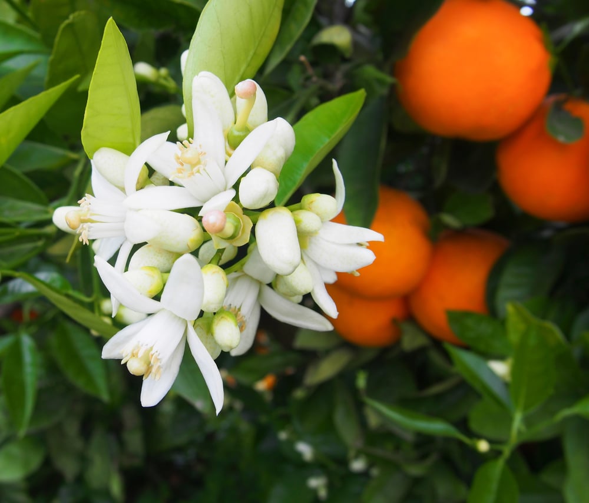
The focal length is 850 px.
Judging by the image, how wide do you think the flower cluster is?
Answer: 0.080 m
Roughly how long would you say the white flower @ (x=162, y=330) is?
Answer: 0.048 m
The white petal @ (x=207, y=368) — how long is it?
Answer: 0.022 m
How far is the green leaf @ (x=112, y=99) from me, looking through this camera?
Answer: 0.207 m
